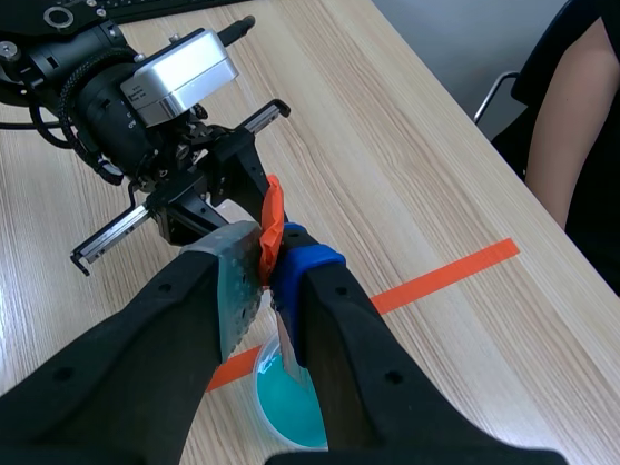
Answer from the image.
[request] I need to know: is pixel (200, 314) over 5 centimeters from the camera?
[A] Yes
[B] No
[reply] A
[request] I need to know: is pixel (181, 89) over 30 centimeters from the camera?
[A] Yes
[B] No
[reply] B
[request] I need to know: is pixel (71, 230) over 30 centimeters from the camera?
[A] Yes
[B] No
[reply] A
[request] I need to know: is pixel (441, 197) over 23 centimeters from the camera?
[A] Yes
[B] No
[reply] A
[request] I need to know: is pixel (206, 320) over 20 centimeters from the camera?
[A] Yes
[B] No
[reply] B
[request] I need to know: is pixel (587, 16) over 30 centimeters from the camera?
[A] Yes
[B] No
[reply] A
